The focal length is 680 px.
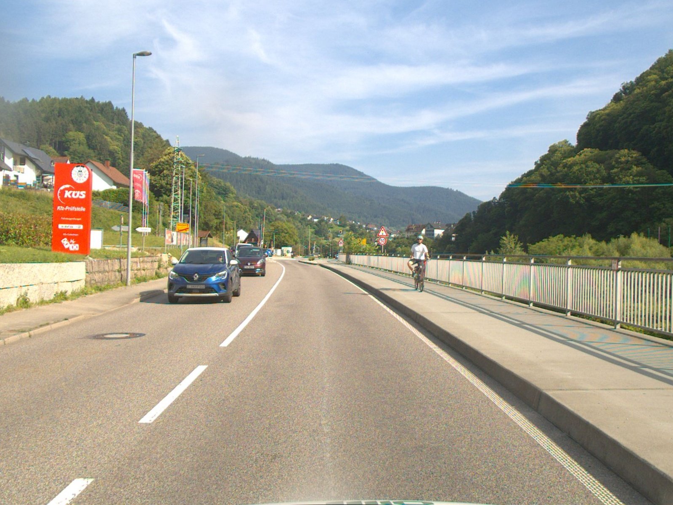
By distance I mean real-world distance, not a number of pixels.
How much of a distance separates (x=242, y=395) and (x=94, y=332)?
6.65 meters

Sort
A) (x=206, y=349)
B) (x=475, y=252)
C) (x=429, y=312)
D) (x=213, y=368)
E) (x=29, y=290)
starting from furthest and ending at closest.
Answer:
(x=475, y=252), (x=29, y=290), (x=429, y=312), (x=206, y=349), (x=213, y=368)

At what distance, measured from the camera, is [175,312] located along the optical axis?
1684 cm

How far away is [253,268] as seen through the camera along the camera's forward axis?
3870 centimetres

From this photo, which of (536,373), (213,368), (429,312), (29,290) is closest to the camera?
(536,373)

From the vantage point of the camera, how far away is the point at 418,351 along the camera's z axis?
10406 millimetres

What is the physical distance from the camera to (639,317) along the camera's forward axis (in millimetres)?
11112

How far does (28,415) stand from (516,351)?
5930 millimetres

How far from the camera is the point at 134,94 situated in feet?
81.8

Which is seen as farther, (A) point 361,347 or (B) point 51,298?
(B) point 51,298

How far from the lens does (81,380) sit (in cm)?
812

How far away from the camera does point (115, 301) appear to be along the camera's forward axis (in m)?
19.2

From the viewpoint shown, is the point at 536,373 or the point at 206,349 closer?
the point at 536,373

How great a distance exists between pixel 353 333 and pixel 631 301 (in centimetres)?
485

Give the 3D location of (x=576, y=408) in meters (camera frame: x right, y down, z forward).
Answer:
(2.06, 1.28, 5.81)

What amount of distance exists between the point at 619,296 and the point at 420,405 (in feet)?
21.6

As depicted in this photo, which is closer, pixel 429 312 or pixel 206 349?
pixel 206 349

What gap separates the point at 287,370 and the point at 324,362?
91cm

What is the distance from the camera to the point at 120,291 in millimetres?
22140

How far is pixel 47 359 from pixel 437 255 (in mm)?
20742

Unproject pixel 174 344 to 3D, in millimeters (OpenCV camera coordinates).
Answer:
(-2626, 1426, 11037)

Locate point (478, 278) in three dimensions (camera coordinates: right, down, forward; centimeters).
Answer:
(460, 80, 2202)

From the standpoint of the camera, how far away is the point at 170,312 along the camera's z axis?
55.0 feet
